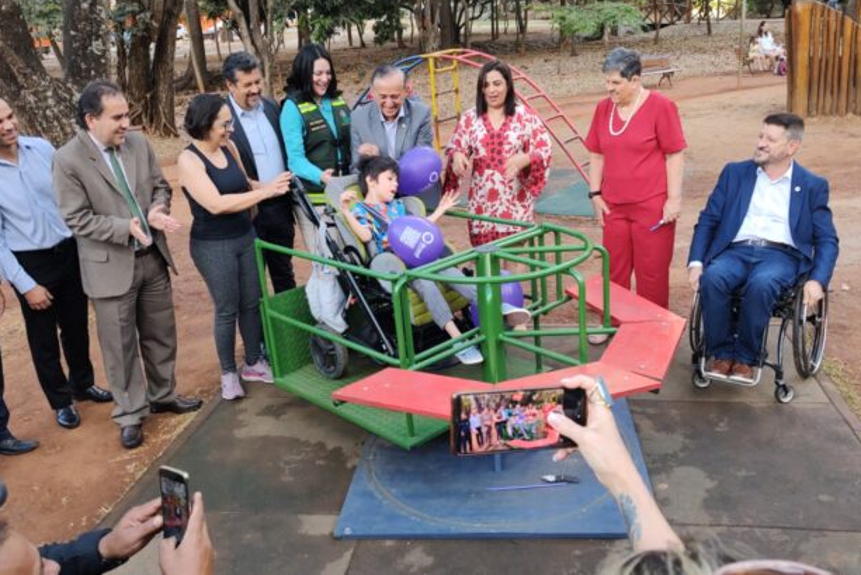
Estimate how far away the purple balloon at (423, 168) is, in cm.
440.2
